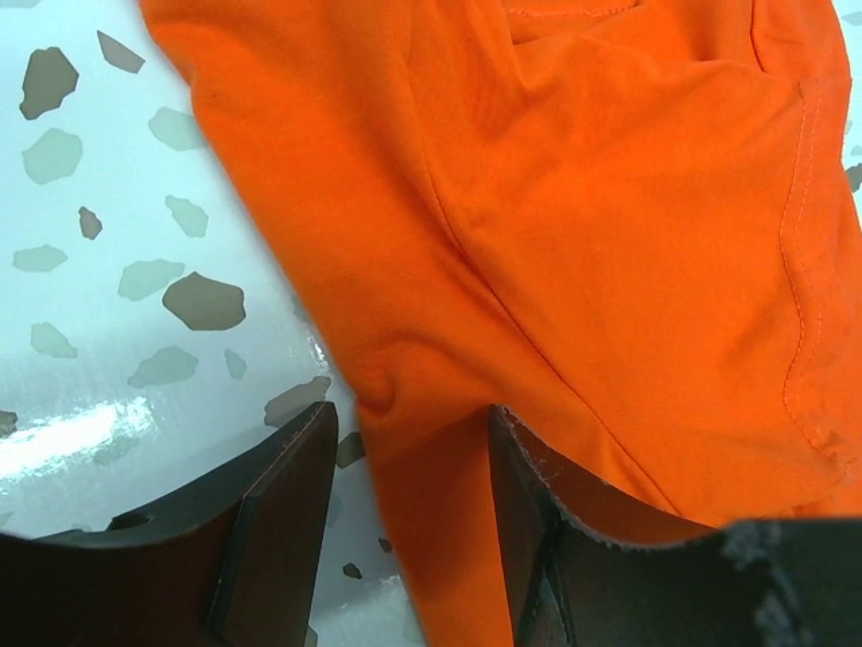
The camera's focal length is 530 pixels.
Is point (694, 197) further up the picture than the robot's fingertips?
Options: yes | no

yes

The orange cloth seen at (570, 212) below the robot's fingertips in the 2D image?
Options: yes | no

no

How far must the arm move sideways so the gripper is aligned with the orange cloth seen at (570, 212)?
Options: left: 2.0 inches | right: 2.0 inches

right: 2.0 inches

